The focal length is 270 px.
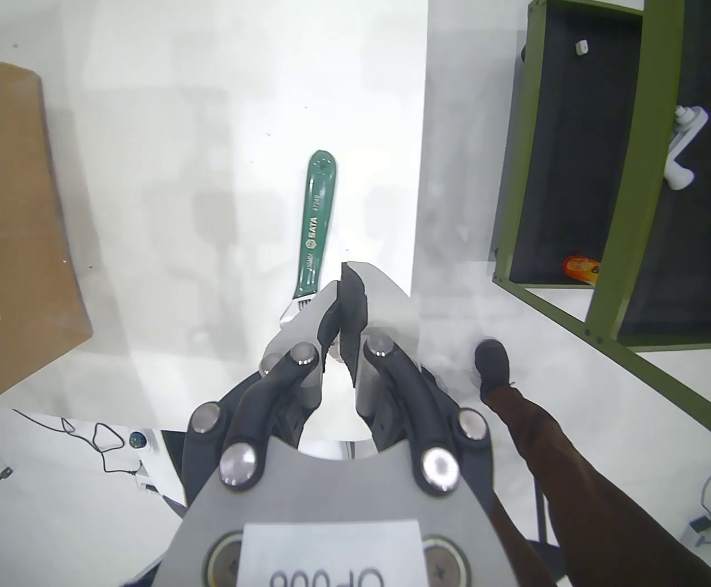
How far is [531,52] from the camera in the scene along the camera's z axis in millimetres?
546

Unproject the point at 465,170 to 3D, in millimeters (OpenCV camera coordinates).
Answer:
(332, -317, 739)

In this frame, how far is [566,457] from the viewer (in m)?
0.56

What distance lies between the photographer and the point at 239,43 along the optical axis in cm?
17.2

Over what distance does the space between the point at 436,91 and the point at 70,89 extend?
29.96 inches

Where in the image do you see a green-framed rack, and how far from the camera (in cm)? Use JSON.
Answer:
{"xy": [556, 167], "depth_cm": 61.7}

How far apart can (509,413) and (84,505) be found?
210.0 centimetres

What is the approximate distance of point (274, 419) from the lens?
7.2cm

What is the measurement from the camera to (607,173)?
62.1cm

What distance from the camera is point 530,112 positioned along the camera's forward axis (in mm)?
569

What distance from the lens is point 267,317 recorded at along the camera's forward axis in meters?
0.24

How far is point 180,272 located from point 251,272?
0.06 meters

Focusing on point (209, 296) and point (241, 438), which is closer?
point (241, 438)

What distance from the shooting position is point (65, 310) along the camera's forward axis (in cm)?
22.1

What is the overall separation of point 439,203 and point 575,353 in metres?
0.74

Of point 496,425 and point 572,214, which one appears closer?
point 572,214

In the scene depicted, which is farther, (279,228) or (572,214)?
(572,214)

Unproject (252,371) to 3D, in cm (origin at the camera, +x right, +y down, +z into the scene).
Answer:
(-9.2, 8.6, 25.9)

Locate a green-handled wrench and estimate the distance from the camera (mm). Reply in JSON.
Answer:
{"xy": [316, 223], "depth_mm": 205}
